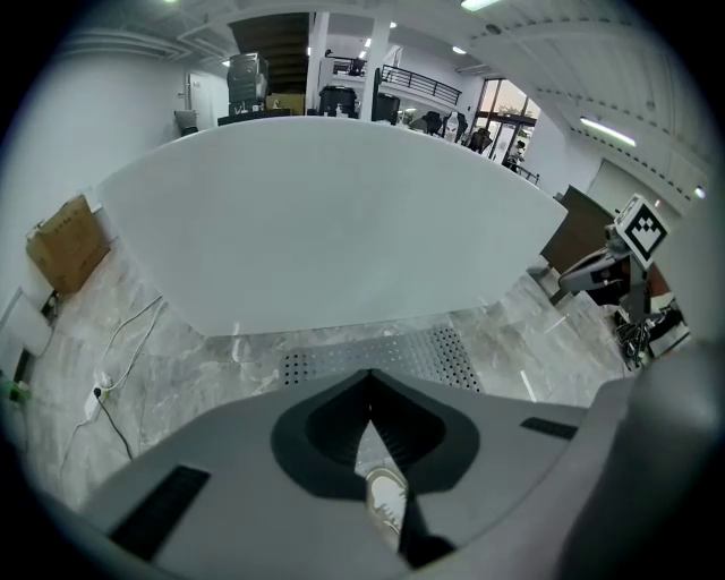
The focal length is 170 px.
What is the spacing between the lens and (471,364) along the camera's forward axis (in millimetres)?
555

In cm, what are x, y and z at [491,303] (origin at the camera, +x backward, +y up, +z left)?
(-77.8, -8.6, -65.5)

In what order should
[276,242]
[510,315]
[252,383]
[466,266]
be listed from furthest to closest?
[510,315], [466,266], [252,383], [276,242]

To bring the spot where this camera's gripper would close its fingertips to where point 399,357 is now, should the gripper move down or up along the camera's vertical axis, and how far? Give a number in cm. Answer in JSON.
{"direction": "down", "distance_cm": 18.4}

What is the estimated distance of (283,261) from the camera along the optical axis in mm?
369

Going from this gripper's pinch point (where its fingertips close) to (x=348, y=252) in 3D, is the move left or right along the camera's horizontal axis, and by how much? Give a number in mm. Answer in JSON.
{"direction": "left", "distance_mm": 50}

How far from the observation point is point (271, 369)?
45.0 centimetres

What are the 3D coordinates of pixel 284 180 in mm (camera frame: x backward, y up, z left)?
(-256, 187, 143)

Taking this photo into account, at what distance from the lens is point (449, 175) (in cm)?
31.7

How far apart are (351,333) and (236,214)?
0.477 metres

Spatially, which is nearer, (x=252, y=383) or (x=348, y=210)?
(x=348, y=210)

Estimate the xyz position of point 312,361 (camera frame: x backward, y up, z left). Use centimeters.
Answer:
(-49.1, -23.3, 16.6)

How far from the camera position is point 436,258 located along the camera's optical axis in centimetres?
48.4

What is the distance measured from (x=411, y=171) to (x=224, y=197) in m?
0.361

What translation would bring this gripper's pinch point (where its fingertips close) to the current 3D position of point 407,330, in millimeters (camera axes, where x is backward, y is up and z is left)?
(-508, -110, -146)

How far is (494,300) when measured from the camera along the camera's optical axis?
772mm

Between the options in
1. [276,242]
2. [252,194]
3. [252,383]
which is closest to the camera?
[252,194]

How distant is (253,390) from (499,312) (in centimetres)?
110.2

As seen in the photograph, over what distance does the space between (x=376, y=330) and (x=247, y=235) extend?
488 millimetres

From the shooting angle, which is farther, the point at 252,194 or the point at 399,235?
the point at 399,235

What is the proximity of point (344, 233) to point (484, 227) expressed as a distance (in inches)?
16.23

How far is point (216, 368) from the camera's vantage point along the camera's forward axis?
0.409m

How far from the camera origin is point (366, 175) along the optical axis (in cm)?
28.7

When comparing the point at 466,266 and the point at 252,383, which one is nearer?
the point at 252,383

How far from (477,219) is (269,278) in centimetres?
57.9

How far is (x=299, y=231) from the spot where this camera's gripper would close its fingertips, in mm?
314

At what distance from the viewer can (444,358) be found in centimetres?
55.6
